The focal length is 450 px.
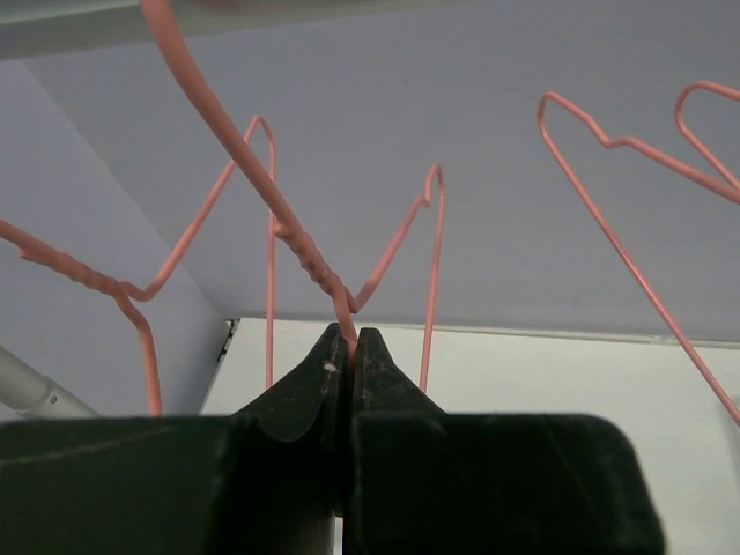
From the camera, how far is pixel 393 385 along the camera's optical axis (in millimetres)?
92

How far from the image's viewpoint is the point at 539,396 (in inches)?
21.53

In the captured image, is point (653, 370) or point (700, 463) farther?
point (653, 370)

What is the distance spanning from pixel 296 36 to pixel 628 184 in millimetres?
312

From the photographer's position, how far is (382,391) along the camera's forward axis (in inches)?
3.50

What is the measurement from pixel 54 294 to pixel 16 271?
4.3 cm

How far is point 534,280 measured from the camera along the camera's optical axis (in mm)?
529

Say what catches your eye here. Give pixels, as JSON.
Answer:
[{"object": "pink wire hanger", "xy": [303, 248]}]

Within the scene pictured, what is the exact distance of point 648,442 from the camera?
19.45 inches

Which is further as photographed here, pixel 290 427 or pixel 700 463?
pixel 700 463

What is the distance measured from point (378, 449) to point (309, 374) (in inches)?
2.74

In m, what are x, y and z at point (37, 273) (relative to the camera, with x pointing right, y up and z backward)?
(-0.315, 0.010, -0.421)

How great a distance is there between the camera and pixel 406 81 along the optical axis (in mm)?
365

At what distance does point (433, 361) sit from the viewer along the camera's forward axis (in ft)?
1.965

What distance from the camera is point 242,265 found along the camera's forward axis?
2.001ft

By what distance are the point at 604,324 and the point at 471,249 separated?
214 millimetres

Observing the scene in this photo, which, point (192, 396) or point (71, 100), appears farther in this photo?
point (192, 396)

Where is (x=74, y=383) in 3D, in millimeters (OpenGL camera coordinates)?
(-309, -103, -463)
